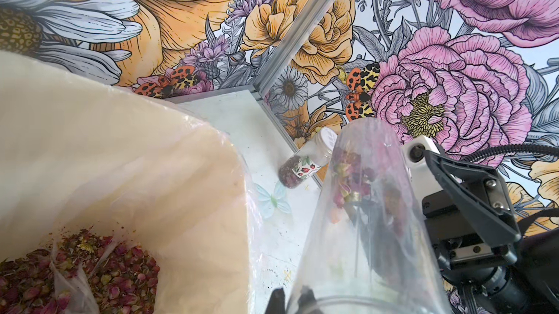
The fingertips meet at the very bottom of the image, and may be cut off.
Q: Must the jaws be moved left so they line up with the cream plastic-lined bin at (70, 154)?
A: yes
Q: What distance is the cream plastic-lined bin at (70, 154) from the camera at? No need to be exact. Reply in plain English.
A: Looks like 21 cm.
